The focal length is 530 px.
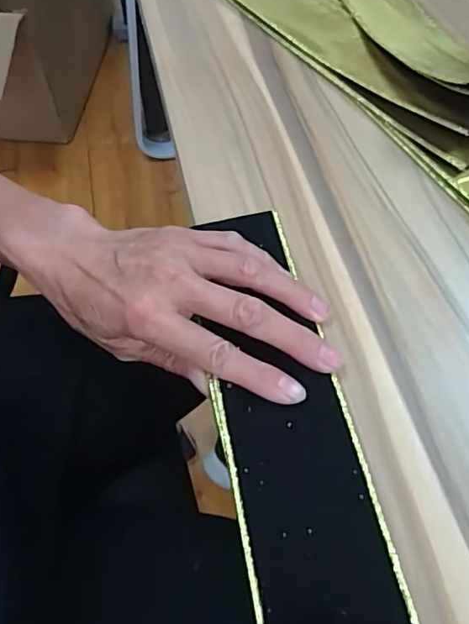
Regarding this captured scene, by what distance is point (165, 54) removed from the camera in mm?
416

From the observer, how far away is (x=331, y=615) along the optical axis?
22.2 centimetres

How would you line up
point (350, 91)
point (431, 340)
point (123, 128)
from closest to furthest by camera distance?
point (431, 340) → point (350, 91) → point (123, 128)

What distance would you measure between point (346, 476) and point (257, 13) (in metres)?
0.373

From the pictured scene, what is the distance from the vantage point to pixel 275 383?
0.259 meters

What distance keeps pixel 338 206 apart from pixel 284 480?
6.70 inches

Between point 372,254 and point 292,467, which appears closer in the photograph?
point 292,467

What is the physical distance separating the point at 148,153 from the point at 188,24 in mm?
998

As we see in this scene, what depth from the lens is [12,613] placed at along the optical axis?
1.145 feet

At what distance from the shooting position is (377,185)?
337 millimetres

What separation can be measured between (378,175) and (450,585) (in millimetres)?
224

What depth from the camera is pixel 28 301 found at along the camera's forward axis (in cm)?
59.4

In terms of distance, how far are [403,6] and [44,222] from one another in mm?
352

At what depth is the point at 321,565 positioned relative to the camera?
9.01 inches

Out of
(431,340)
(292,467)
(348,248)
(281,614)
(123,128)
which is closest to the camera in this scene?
(281,614)

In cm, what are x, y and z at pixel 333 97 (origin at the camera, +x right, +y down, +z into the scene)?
(7.2, -15.8, 37.4)

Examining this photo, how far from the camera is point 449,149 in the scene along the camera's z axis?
337 mm

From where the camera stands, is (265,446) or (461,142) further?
(461,142)

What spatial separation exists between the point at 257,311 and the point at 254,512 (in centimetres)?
8.8

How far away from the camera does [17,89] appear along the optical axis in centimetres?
132.1

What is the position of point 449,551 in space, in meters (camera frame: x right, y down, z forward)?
(0.089, 0.098, 0.242)

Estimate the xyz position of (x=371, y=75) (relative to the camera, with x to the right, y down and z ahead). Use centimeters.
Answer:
(9.9, -17.3, 37.0)

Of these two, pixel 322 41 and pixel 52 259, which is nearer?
pixel 52 259
